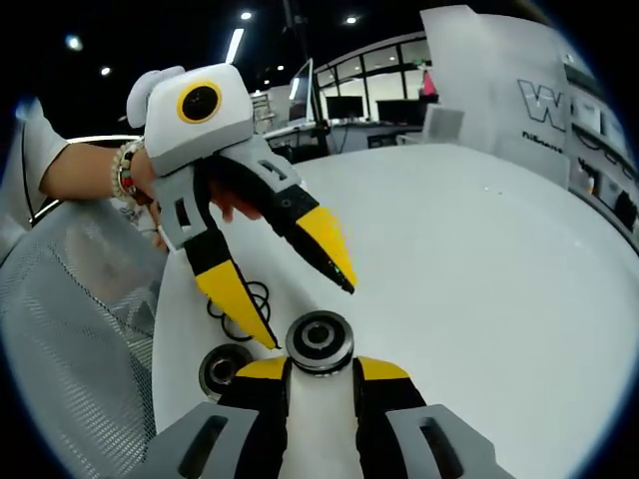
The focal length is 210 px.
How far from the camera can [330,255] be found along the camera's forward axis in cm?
11.0

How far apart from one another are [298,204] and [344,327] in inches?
3.08

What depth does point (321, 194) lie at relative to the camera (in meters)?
0.355

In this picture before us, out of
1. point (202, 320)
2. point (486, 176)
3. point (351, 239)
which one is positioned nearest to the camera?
point (202, 320)

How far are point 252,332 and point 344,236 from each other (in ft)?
0.559

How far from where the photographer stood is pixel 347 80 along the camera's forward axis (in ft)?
10.303

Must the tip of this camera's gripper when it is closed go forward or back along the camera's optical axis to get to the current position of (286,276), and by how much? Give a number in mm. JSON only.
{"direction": "forward", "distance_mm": 71}

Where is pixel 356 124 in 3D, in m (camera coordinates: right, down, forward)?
(0.362, -1.356, 1.887)

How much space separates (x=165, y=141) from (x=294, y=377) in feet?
0.541

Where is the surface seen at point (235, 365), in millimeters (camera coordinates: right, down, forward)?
(-52, 67, 107)

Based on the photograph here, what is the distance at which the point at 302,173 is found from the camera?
1.628ft

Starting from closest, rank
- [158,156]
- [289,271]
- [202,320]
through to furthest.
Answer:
[158,156]
[202,320]
[289,271]

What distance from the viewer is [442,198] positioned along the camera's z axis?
29.8 cm

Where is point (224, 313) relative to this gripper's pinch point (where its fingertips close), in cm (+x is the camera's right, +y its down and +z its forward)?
(-8.9, -1.0, 3.8)

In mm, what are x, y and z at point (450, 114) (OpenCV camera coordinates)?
(969, -1055, 1111)

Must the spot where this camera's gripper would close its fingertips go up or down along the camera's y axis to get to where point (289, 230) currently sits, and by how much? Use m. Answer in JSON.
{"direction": "up", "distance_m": 0.076}

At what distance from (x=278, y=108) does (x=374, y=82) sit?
2.435 meters

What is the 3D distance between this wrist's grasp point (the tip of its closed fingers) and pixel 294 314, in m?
0.045

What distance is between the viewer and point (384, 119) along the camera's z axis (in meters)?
2.726

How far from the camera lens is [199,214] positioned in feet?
0.338

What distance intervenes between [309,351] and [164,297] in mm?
190

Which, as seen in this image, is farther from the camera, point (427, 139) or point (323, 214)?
point (427, 139)

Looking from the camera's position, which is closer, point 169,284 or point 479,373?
point 479,373

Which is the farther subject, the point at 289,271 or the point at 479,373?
the point at 289,271

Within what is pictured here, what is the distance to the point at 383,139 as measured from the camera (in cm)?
182.5

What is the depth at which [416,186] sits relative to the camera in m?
0.347

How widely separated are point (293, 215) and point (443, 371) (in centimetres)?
13.4
